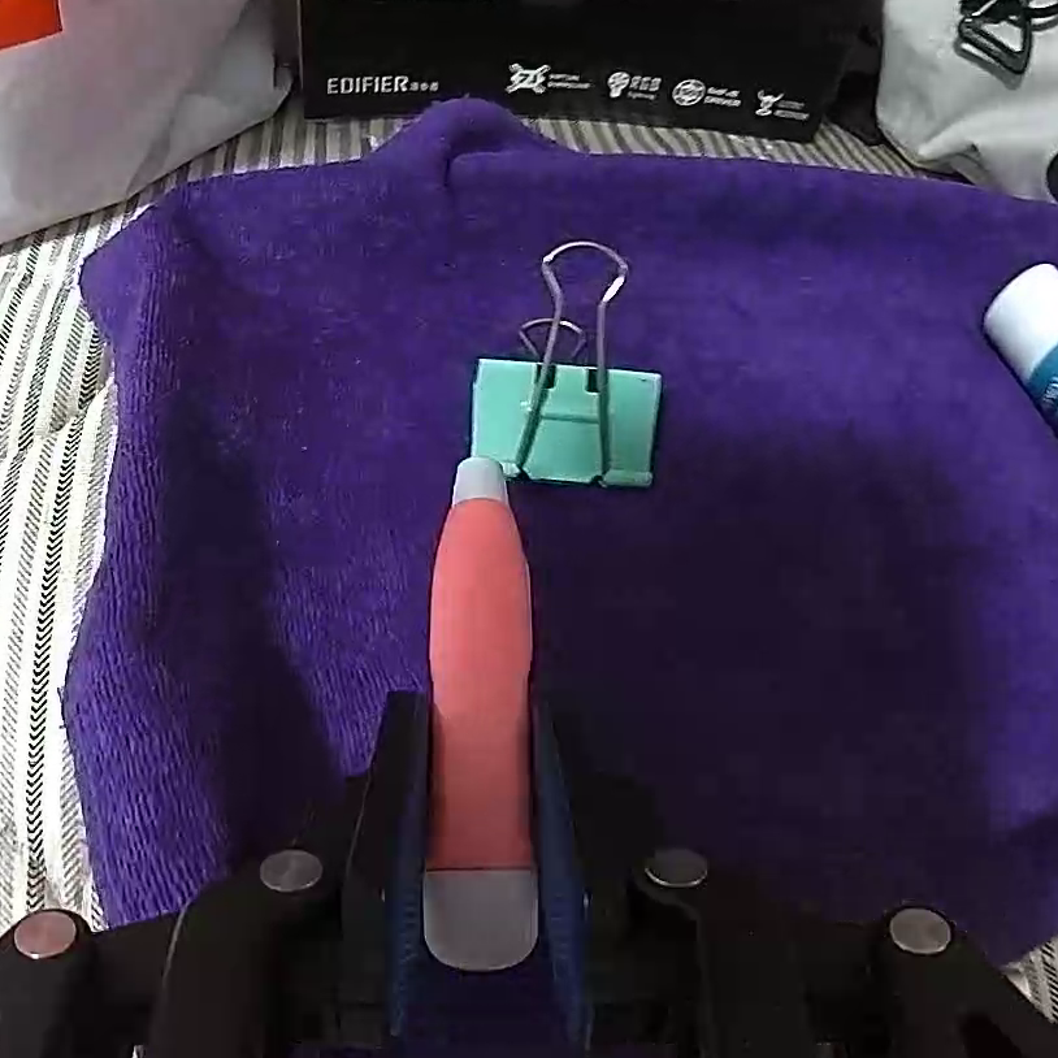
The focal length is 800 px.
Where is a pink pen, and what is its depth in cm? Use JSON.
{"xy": [477, 862], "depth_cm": 10.2}
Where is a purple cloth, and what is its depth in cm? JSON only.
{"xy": [867, 657], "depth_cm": 16.8}
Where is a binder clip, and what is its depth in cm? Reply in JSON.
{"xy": [556, 423], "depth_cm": 17.8}
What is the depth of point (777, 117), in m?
0.282
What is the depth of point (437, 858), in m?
0.103
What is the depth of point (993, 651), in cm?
17.1
